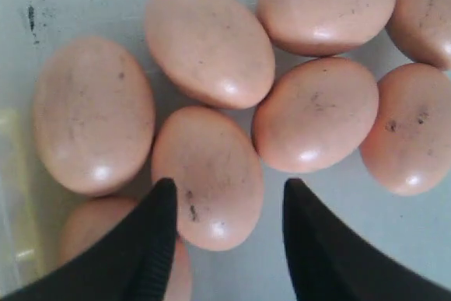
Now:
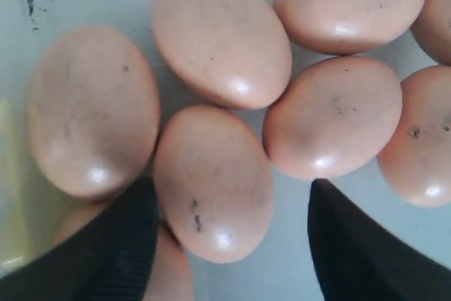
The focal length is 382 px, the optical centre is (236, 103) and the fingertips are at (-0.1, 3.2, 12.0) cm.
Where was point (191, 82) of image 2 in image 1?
[183, 85]
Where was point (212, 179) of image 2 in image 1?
[205, 173]
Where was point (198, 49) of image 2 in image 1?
[188, 55]
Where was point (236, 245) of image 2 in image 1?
[230, 233]
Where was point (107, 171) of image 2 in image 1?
[109, 169]
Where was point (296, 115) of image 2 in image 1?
[281, 113]
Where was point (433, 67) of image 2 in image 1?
[408, 65]
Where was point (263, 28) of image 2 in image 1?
[246, 34]
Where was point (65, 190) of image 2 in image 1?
[70, 187]
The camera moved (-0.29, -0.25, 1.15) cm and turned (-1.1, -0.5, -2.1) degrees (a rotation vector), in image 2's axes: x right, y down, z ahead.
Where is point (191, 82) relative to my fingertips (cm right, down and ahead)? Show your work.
Same point in image 1: (183, 85)
Lens distortion: small
With the camera's turn undone = (183, 85) rotated by (1.1, 0.5, 2.1) degrees = (187, 76)
Shift in y = 76 − 82 = -6 px, too small to triangulate
Depth by eye ≈ 12.6 cm
Right of the camera = (x − centre x) × depth / focal length = (191 − 236) × 12.6 / 382 = -1.5 cm
Down from the camera = (y − centre y) × depth / focal length = (82 − 103) × 12.6 / 382 = -0.7 cm
From the fingertips = (right, down, depth) − fingertips = (-1.5, -0.7, 12.6) − (-0.1, 3.2, 12.0) = (-1.4, -3.9, 0.6) cm
Between the fingers? no
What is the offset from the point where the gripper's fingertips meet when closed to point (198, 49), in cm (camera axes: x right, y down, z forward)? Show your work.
Same point in image 1: (188, 55)
Lens distortion: small
With the camera's turn undone = (188, 55) rotated by (1.1, 0.5, 2.1) degrees = (193, 46)
Shift in x = 193 − 198 = -5 px, too small to triangulate
Depth by eye ≈ 12.4 cm
Right of the camera = (x − centre x) × depth / focal length = (198 − 236) × 12.4 / 382 = -1.2 cm
Down from the camera = (y − centre y) × depth / focal length = (49 − 103) × 12.4 / 382 = -1.8 cm
From the fingertips = (right, down, depth) − fingertips = (-1.2, -1.8, 12.4) − (-0.1, 3.2, 12.0) = (-1.1, -5.0, 0.4) cm
Between the fingers? no
